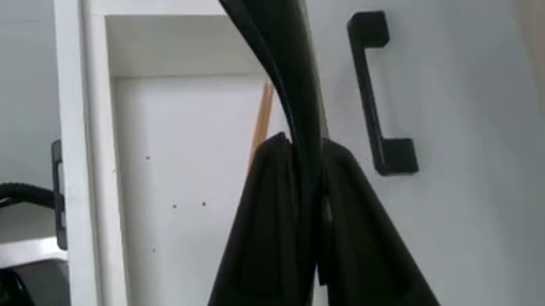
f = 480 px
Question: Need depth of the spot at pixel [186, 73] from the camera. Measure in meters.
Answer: 0.55

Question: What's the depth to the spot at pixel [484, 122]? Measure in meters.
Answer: 0.22

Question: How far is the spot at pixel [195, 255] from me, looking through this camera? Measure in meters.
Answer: 0.51

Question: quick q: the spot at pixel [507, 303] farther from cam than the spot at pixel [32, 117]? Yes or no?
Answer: no

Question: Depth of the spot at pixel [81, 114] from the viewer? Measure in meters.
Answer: 0.36

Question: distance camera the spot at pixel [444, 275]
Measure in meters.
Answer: 0.25

